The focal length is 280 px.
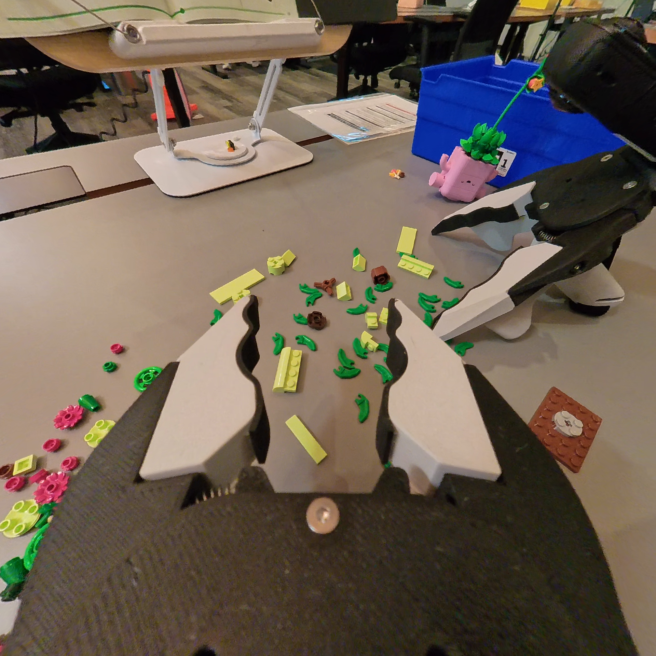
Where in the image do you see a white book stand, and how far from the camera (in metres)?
(223, 160), 0.391 metres

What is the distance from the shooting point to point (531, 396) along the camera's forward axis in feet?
0.64

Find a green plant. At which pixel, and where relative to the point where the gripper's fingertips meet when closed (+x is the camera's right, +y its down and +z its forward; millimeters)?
[482, 145], offset (175, -191, 157)

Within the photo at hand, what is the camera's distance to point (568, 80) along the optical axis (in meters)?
0.13

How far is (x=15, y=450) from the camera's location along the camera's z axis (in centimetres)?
16.0

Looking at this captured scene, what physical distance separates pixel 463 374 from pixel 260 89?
403.2cm

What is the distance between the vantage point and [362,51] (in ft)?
6.72

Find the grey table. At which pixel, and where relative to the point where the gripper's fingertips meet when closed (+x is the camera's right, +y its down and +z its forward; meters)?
[106,270], offset (-0.206, -0.039, 0.103)

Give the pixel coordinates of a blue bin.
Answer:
(497, 106)

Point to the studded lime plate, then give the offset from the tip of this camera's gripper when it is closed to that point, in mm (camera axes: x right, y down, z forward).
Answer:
(288,369), offset (-28, 44, 41)

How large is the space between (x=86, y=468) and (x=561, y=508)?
100 mm

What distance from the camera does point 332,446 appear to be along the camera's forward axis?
17.0cm

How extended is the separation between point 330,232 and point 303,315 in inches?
4.93

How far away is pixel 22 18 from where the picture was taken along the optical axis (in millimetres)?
197

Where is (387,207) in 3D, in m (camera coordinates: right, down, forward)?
(0.075, -0.152, 0.347)

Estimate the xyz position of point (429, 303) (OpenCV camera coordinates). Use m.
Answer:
(0.091, -0.022, 0.247)

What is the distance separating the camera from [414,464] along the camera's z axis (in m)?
0.07

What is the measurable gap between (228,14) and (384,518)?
399 millimetres

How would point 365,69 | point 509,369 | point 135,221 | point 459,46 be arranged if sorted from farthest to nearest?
point 365,69
point 459,46
point 135,221
point 509,369

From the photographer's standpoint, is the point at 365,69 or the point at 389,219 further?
the point at 365,69

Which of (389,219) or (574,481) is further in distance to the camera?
(389,219)

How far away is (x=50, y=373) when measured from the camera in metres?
0.19
